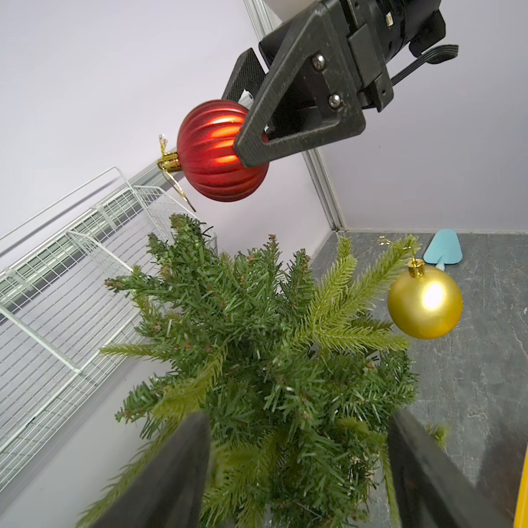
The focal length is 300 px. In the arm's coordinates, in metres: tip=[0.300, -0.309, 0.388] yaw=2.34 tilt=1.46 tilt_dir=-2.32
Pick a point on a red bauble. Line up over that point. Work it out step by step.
Red bauble: at (219, 178)
Spot straight below the gripper: below the image
Error right in the image ~ -0.023 m
Error up in the image ~ 0.113 m
Image right, in the arm's axes = (cos(yaw), sin(yaw)) = (cos(2.34), sin(2.34)) = (-0.696, 0.718)
Image up, in the arm's axes = (-sin(yaw), cos(yaw)) = (-0.718, -0.696)
Move = error right * image right + error up * image up = -0.023 * (-0.696, 0.718) + 0.113 * (-0.718, -0.696) = (-0.065, -0.095) m
Target = tip + move = (0.300, -0.309) + (-0.065, -0.095) = (0.235, -0.404) m
Length of the move = sqrt((-0.065)**2 + (-0.095)**2) = 0.115 m
Lined up already (within 0.02 m)? 0.115 >= 0.02, so no
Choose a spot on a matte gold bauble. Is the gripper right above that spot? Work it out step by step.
Matte gold bauble: at (425, 295)
Spot straight below the gripper: below the image
Error right in the image ~ 0.072 m
Error up in the image ~ 0.129 m
Image right, in the arm's axes = (cos(yaw), sin(yaw)) = (cos(2.34), sin(2.34)) = (-0.696, 0.718)
Image up, in the arm's axes = (-sin(yaw), cos(yaw)) = (-0.718, -0.696)
Move = error right * image right + error up * image up = 0.072 * (-0.696, 0.718) + 0.129 * (-0.718, -0.696) = (-0.143, -0.038) m
Target = tip + move = (0.300, -0.309) + (-0.143, -0.038) = (0.157, -0.347) m
Length of the move = sqrt((-0.143)**2 + (-0.038)**2) = 0.148 m
Lined up (within 0.02 m)? 0.148 >= 0.02, so no
